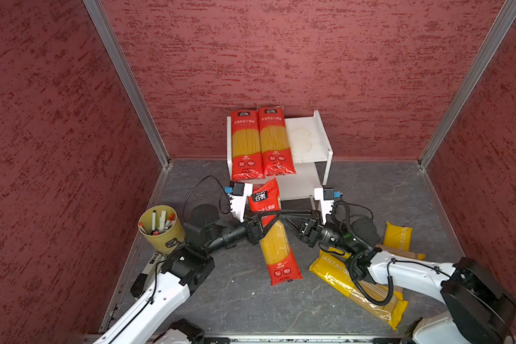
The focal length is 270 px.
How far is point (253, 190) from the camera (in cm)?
63.8
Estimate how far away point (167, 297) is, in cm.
48.8
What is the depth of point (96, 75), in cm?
80.5
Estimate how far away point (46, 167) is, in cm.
64.3
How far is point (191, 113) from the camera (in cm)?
107.6
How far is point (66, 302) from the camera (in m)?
0.702
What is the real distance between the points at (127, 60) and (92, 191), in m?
0.458
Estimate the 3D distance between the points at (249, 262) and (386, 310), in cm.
45.1
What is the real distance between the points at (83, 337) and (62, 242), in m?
0.300
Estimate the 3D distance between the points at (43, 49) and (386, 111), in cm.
106.0
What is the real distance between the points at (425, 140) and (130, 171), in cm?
120.7
